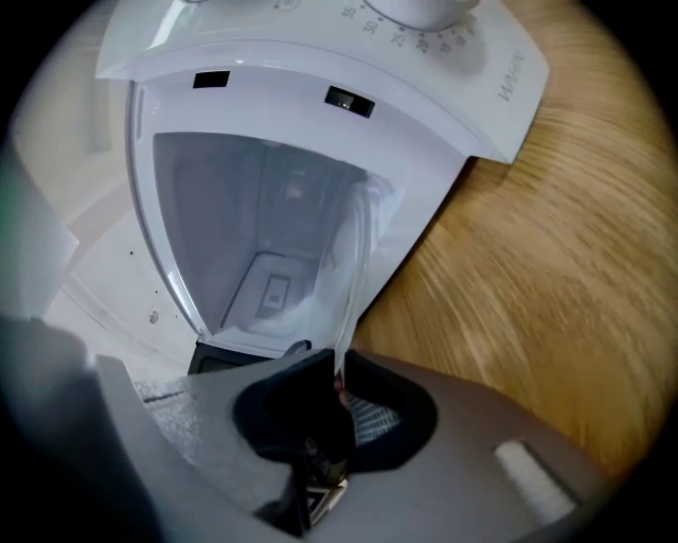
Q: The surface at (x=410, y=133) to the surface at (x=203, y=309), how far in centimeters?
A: around 31 cm
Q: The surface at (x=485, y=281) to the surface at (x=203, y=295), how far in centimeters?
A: around 32 cm
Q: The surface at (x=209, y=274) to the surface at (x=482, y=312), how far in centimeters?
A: around 32 cm
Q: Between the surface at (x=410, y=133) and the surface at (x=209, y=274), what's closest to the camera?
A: the surface at (x=410, y=133)
